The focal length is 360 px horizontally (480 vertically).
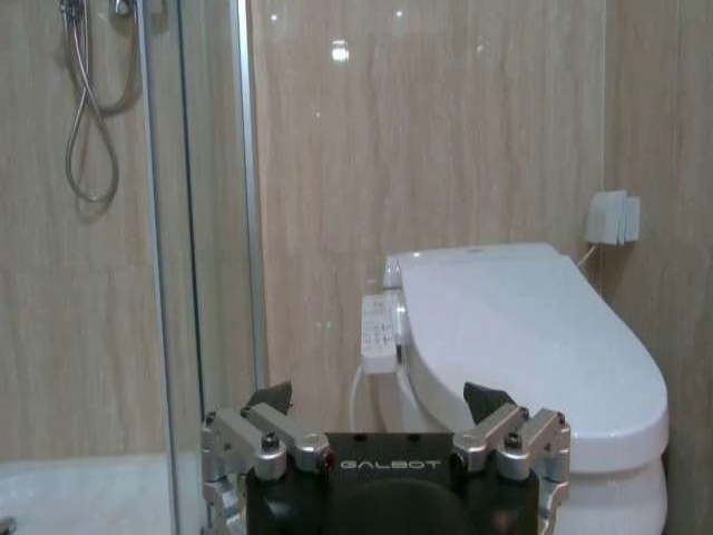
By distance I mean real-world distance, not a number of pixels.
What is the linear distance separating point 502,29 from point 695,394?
2.925 ft

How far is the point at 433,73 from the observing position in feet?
3.68

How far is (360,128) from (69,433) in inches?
46.48

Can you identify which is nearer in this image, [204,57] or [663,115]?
[663,115]

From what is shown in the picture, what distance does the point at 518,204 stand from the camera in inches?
45.25

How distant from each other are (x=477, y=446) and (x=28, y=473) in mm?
1540

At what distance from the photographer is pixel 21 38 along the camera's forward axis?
3.540 feet

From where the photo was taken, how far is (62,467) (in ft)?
3.78

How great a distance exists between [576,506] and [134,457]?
1.25 m

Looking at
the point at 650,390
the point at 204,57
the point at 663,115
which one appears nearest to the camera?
the point at 650,390

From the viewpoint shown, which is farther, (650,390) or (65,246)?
(65,246)

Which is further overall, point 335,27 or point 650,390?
point 335,27

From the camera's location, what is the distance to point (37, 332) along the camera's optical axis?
3.714ft

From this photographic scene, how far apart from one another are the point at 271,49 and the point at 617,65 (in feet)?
3.39

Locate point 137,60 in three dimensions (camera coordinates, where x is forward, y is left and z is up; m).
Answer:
(1.080, 0.665, 0.472)

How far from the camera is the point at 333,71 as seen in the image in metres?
1.11

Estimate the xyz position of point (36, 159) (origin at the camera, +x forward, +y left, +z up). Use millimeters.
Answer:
(1099, 985, 253)

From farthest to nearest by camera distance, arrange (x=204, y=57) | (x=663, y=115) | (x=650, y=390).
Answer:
1. (x=204, y=57)
2. (x=663, y=115)
3. (x=650, y=390)

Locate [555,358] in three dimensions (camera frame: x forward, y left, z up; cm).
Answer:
(55.0, -29.8, -9.9)

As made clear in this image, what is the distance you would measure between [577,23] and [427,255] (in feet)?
2.49

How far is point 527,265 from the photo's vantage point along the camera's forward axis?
0.80m

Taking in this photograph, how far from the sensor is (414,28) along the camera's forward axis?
3.654ft

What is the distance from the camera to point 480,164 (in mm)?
1141
